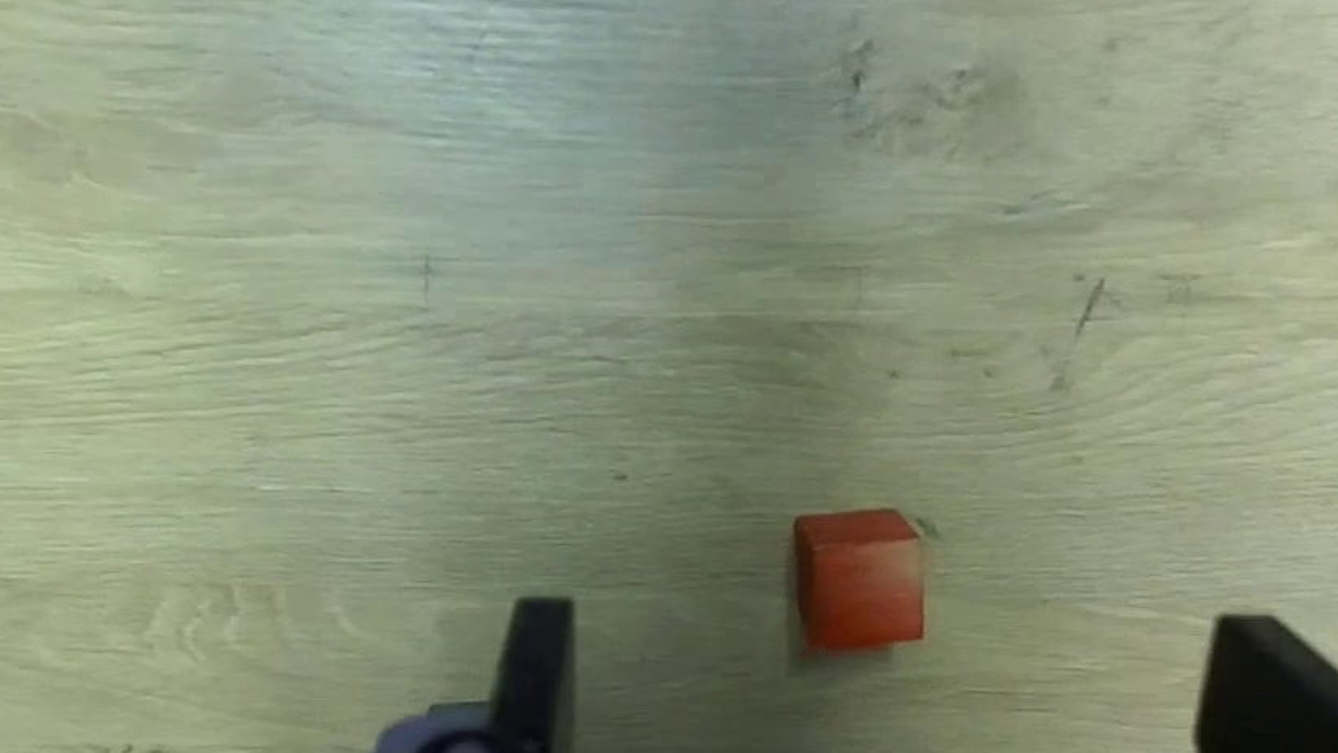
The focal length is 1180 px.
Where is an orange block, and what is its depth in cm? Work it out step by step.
Location: (853, 547)
Edges: (857, 512), (863, 649)
Span in pixels = √((863 − 857)² + (649 − 512)²) = 137 px
Actual span ≈ 5.1 cm
Depth = focal length × actual span ÷ span in pixels = 1180 × 5.1 ÷ 137 = 43.9 cm
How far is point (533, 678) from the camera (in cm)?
13.9
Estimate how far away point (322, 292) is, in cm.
41.8
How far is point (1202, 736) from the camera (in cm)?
16.3
